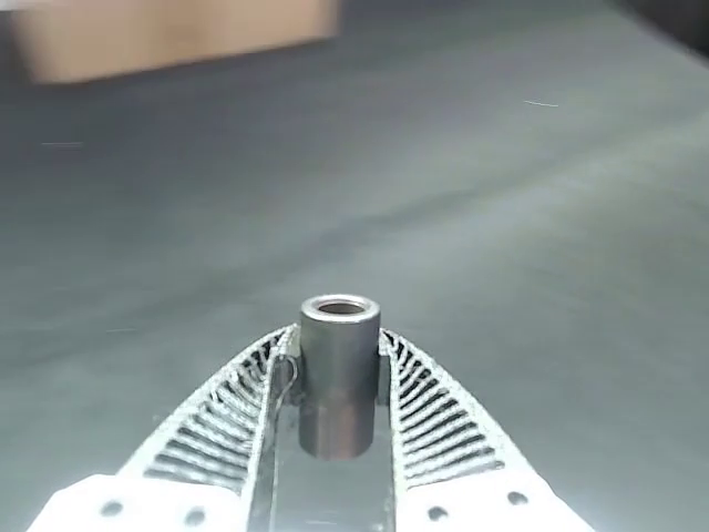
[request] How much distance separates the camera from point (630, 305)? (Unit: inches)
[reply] Looks like 9.9 inches.
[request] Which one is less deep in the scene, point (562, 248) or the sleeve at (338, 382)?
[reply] The sleeve at (338, 382) sits closer.
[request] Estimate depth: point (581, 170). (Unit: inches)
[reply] 12.2 inches or so.
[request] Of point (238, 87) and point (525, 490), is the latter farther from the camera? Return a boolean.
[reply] false
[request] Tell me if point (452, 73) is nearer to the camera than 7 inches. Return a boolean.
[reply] false
